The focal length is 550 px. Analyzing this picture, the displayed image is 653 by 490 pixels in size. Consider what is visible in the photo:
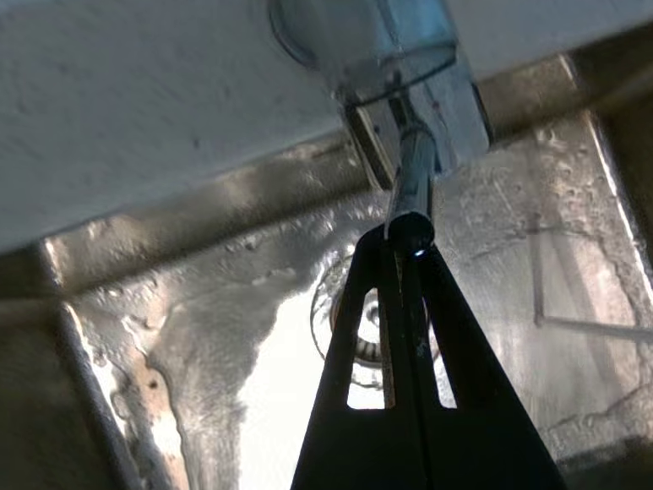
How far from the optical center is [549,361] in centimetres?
46.3

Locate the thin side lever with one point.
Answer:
[413, 178]

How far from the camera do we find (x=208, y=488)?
45.9cm

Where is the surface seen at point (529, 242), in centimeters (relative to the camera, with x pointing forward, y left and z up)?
(46.3, -17.3, 0.1)

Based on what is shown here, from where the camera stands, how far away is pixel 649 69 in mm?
373

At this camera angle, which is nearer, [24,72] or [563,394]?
[24,72]

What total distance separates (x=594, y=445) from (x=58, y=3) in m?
0.498

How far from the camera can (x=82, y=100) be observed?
0.239m

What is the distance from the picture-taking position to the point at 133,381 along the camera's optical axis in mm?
453

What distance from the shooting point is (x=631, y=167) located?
430mm

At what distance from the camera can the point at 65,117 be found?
0.238m

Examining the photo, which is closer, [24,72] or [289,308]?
[24,72]

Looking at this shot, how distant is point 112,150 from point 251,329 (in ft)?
0.797

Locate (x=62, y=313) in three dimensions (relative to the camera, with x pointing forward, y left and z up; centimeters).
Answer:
(44.8, 21.2, -5.5)

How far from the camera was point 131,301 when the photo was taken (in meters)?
0.456

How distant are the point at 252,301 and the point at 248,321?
1.7 cm

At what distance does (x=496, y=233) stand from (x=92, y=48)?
33.9cm

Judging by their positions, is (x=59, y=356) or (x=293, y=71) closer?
(x=293, y=71)
